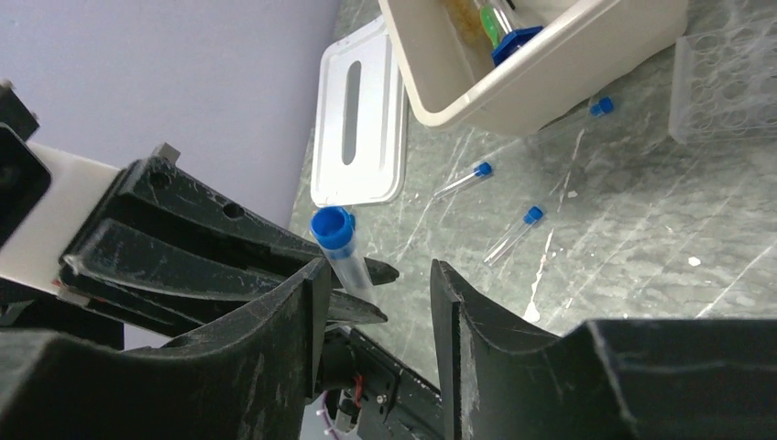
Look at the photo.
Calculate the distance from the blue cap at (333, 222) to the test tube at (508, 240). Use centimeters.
32.5
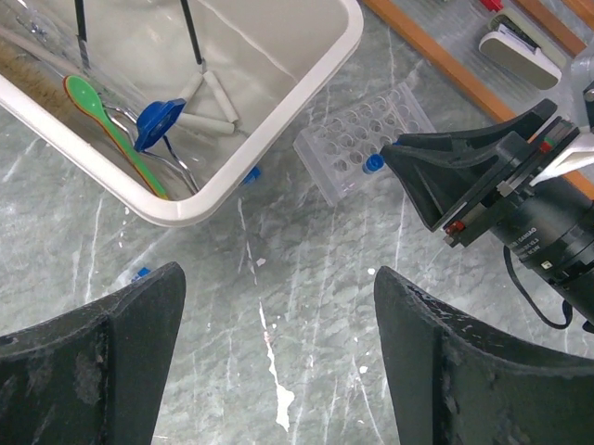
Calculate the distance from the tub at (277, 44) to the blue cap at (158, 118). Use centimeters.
13.1
